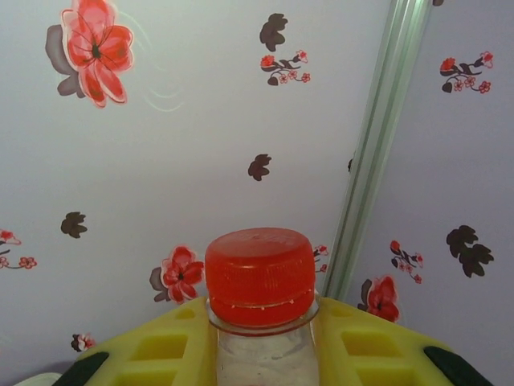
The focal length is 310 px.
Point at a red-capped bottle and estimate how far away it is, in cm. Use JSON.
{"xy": [259, 268], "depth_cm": 7.4}
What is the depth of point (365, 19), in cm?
40.0
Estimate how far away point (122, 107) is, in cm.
37.6
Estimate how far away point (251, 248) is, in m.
0.08
